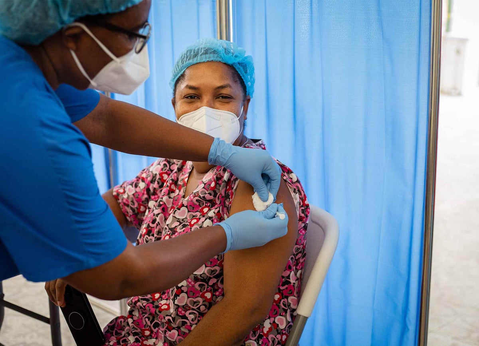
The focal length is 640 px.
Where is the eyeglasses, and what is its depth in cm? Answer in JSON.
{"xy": [138, 35], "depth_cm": 116.9}
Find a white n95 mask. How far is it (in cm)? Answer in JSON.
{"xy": [117, 69], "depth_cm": 118.9}
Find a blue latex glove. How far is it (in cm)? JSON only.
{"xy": [248, 166], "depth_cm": 144.6}
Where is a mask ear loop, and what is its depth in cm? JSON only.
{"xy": [99, 44], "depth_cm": 113.7}
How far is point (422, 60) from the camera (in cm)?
171.5
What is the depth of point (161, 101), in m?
2.47
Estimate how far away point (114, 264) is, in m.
1.12
